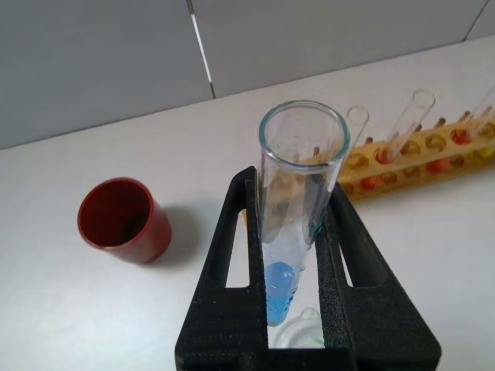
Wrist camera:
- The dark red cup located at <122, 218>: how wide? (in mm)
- That'd be about 108 mm.
